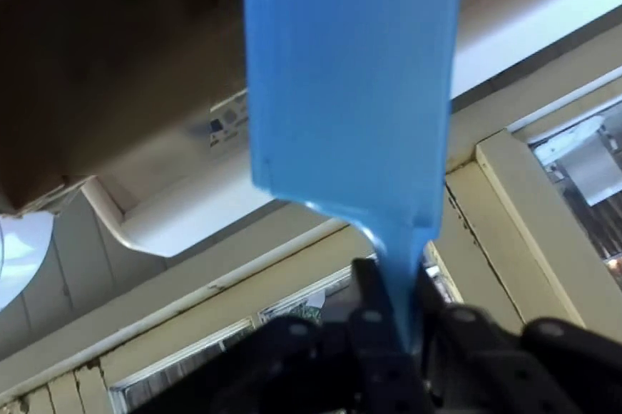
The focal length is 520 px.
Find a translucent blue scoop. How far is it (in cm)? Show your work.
Pixel: (351, 34)
Edges: (252, 162), (444, 162)
Apparent size = 444 - 252 = 192 px
Actual size ≈ 5.3 cm
Depth = focal length * actual size / apparent size = 520 * 5.3 / 192 = 14.4 cm
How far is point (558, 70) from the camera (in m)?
0.585
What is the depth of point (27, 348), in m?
0.779
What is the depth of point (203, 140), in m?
0.447
